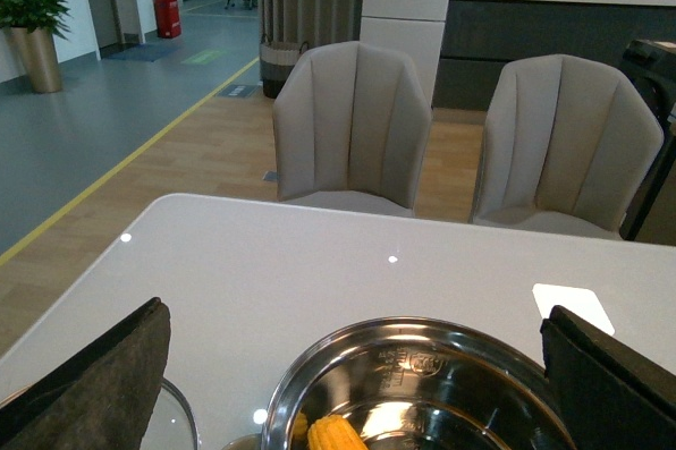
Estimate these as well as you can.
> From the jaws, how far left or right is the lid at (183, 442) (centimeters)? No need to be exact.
Left: 14 centimeters
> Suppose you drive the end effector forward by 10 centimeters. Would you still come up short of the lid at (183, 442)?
Yes
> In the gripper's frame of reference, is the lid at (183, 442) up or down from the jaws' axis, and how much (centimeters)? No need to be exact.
Down: 34 centimeters
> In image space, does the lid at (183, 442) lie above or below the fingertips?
Below
